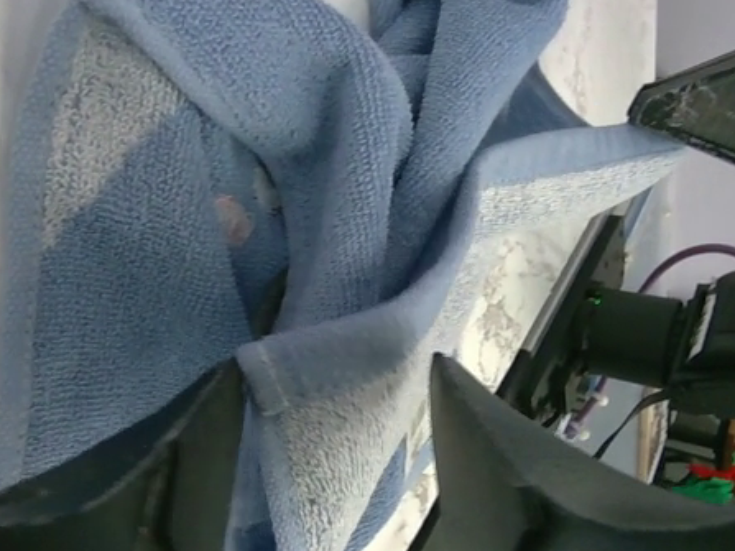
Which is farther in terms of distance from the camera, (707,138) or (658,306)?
(658,306)

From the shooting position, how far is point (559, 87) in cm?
37.7

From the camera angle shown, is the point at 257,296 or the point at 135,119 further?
the point at 257,296

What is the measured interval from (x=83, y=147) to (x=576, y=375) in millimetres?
397

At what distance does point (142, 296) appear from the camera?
15.5 centimetres

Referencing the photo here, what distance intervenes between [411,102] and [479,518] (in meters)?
0.13

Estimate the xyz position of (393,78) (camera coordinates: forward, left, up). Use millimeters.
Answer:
(164, -6, 50)

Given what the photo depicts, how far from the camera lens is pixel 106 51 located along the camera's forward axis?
0.14 metres

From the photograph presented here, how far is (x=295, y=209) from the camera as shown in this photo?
0.574ft

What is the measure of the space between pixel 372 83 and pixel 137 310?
79mm

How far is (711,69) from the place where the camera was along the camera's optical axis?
0.781ft

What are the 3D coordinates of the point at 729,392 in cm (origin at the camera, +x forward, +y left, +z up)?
(37.8, -20.9, -6.8)

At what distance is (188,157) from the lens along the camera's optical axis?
152 millimetres

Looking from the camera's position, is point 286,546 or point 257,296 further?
point 257,296

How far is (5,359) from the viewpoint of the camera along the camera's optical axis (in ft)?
0.42

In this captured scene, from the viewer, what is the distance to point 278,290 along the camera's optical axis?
18.1cm

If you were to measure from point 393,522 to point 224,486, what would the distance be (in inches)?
7.26

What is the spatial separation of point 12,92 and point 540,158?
16.5 centimetres

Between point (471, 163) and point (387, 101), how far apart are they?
1.85 inches

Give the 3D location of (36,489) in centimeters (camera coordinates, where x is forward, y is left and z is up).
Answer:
(7.5, 4.0, -2.6)

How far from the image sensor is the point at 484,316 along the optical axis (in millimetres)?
337

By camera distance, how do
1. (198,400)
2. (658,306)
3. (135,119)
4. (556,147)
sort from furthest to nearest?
(658,306) > (556,147) > (135,119) > (198,400)

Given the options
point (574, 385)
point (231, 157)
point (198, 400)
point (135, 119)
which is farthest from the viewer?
point (574, 385)
